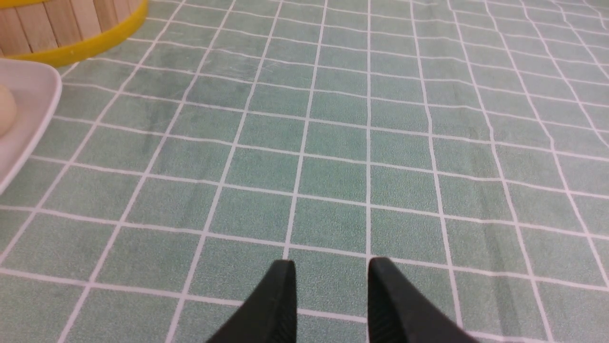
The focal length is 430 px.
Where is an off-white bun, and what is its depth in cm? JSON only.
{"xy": [7, 100], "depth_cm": 27.2}
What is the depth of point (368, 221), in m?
0.27
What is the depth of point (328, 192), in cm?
28.6
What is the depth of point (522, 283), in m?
0.25
